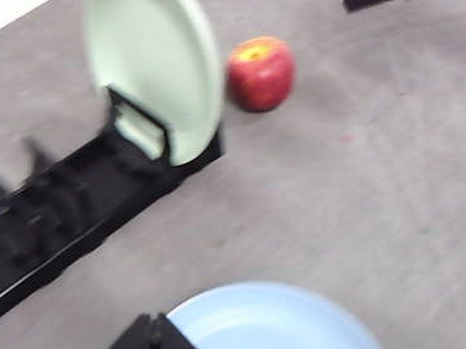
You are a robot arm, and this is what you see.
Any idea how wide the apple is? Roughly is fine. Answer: 68mm
